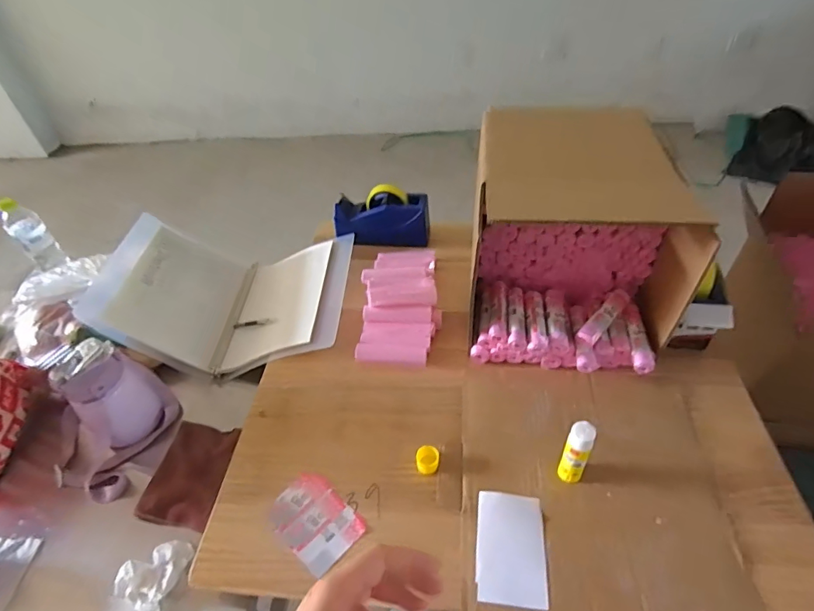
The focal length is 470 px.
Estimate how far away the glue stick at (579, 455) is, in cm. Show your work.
Endpoints: (587, 421), (565, 482)
Actual span ≈ 8.3 cm
Span in the image = √((587 - 565)² + (482 - 421)²) = 65 px
Depth = focal length · actual span / span in the image = 470 · 8.3 / 65 = 60.0 cm
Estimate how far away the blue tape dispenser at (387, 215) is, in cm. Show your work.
Endpoints: (334, 213), (429, 218)
Actual span ≈ 20.1 cm
Span in the image = √((429 - 334)² + (218 - 213)²) = 95 px
Depth = focal length · actual span / span in the image = 470 · 20.1 / 95 = 99.4 cm
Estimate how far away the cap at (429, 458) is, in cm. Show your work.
Endpoints: (427, 444), (427, 475)
Actual span ≈ 4.3 cm
Span in the image = 475 - 444 = 31 px
Depth = focal length · actual span / span in the image = 470 · 4.3 / 31 = 65.2 cm
